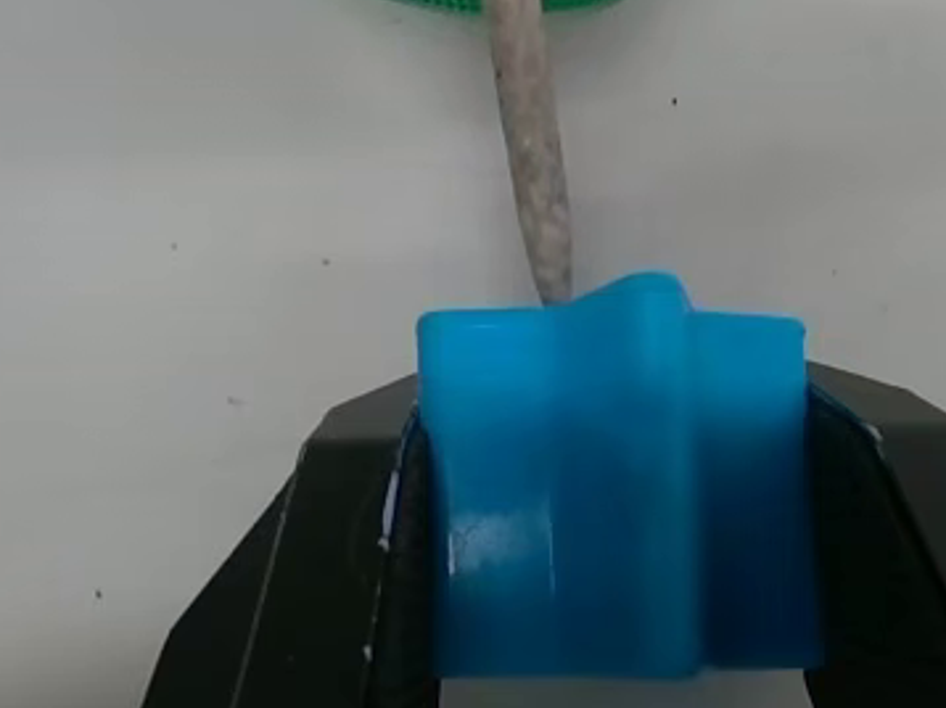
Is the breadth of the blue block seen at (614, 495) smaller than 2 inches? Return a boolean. True
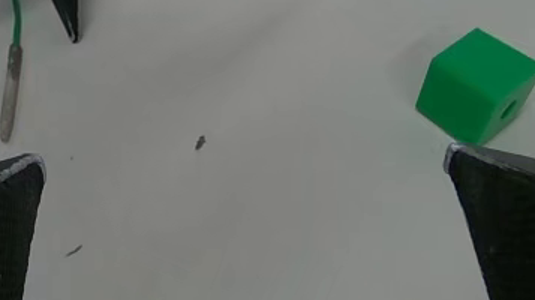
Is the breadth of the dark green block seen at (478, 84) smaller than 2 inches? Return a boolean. True
